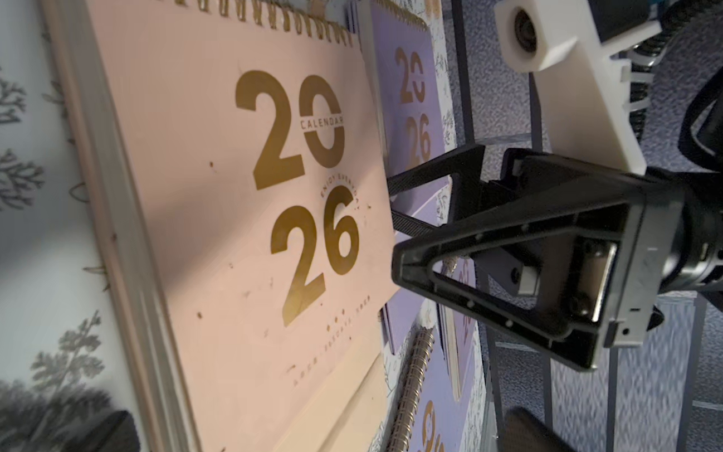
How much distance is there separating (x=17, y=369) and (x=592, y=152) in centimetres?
21.4

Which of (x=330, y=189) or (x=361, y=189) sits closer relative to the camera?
(x=330, y=189)

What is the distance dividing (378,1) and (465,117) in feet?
1.232

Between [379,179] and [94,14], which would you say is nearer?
[94,14]

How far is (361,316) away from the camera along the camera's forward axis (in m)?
0.182

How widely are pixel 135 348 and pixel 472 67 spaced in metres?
0.554

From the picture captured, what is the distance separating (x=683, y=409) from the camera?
0.667 meters

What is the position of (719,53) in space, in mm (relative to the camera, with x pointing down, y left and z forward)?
(-178, -385, 457)

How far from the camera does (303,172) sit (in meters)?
0.141

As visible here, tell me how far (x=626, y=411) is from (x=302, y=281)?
78.1 centimetres

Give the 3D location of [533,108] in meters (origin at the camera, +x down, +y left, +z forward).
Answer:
(-0.151, -0.230, 0.543)

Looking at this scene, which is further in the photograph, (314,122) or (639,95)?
(639,95)

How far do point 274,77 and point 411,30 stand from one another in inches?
7.87

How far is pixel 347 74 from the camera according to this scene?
182mm

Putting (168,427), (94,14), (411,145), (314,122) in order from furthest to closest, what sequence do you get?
1. (411,145)
2. (314,122)
3. (168,427)
4. (94,14)

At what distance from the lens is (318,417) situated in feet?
0.579

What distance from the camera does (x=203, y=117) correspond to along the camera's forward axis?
0.322 ft

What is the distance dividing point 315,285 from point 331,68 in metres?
0.090

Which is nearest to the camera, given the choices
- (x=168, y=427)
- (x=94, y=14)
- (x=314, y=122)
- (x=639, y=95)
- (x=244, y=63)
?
(x=94, y=14)

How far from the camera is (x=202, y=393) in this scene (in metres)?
0.094

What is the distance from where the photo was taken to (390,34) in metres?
0.244

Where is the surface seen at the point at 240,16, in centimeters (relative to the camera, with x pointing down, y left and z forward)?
(-6.3, 3.9, 11.5)

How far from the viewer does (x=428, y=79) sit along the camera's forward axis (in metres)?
0.325
